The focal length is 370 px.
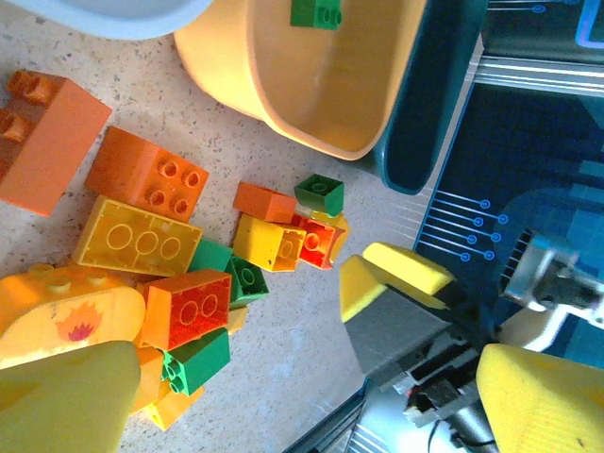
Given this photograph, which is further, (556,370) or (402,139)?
(402,139)

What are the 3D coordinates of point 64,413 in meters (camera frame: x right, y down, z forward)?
(-0.044, 0.035, 0.067)

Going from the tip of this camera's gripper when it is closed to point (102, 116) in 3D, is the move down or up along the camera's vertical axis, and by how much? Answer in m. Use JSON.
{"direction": "up", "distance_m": 0.076}

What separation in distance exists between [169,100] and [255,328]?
22.1 centimetres

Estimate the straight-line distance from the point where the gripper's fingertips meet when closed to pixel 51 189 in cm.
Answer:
11.2

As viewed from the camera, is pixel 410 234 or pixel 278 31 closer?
pixel 278 31

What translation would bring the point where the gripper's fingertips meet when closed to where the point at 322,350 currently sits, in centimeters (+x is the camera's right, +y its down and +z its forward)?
(2.6, 13.5, 40.6)

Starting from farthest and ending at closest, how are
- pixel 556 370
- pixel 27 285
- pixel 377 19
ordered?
pixel 377 19
pixel 27 285
pixel 556 370

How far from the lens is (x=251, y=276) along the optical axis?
27.7 cm

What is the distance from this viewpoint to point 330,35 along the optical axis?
11.07 inches

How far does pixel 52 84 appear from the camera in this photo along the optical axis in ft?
0.417

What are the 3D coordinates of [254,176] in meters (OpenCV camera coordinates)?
(-0.035, -0.036, 0.272)

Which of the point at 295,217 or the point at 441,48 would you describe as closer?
the point at 295,217

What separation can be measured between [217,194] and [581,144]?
69.2 centimetres

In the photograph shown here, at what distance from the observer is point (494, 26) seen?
2.003 ft

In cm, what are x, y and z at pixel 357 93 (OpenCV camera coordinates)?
(4.2, -10.0, 27.6)

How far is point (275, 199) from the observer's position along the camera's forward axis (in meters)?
0.249

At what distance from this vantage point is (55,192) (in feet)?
0.443

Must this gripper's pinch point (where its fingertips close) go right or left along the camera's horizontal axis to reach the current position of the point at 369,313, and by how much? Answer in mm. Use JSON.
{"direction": "right", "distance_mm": 37}

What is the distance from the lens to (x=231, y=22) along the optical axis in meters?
0.144

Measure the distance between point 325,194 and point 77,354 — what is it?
0.834ft

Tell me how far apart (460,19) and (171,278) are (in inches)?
15.19

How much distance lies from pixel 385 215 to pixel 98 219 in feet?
1.401

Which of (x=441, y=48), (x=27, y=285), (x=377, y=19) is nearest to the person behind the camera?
(x=27, y=285)

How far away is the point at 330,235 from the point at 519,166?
591 millimetres

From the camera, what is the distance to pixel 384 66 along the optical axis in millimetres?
267

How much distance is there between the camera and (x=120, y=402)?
0.086 m
